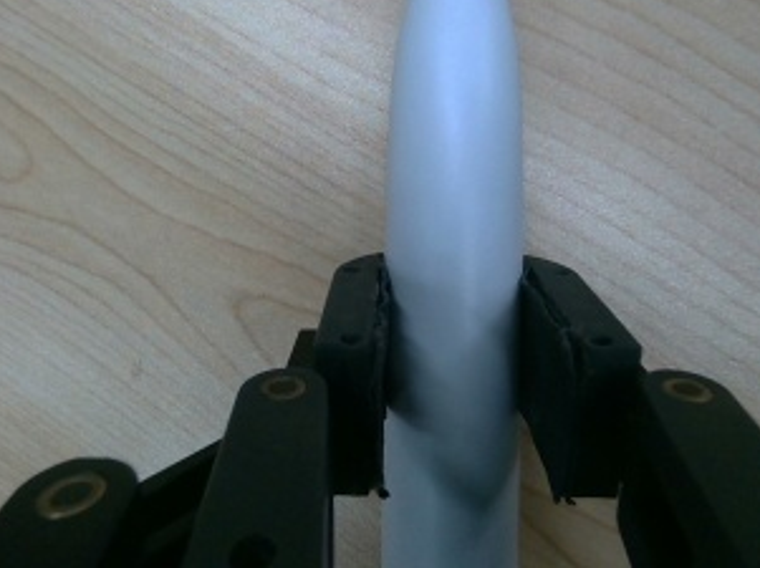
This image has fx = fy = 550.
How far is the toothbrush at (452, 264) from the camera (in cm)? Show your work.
Physical size ≈ 2.1 cm
Edges: (386, 264), (520, 266)
Apparent size = √((520 - 386)² + (266 - 264)²) = 134 px
Distance = focal length · physical size / apparent size = 550 · 2.1 / 134 = 8.6 cm
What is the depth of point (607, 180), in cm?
10.8
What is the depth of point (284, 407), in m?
0.065
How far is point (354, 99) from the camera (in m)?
0.111
